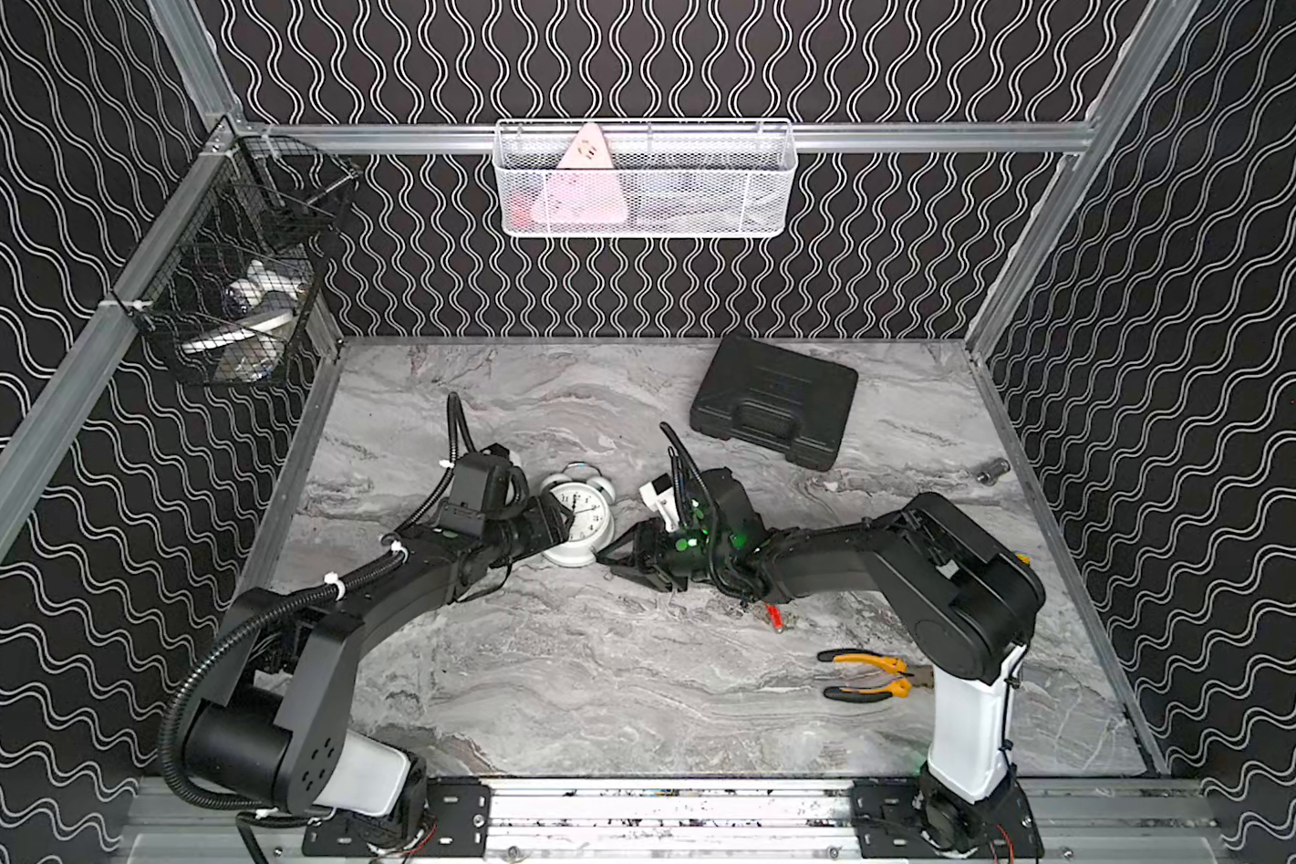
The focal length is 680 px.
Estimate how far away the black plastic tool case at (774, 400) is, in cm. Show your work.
Edges: (704, 377), (845, 422)
Actual span ≈ 23.0 cm
Apparent span = √((845 − 704)² + (422 − 377)²) = 148 px
Distance from the camera = focal length × actual span ÷ apparent span = 680 × 23.0 ÷ 148 = 105.7 cm
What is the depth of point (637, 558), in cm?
84.3
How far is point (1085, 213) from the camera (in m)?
0.998
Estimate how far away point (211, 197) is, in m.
0.856
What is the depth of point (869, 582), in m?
0.566
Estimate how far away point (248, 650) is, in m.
0.459
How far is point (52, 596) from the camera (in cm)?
65.5
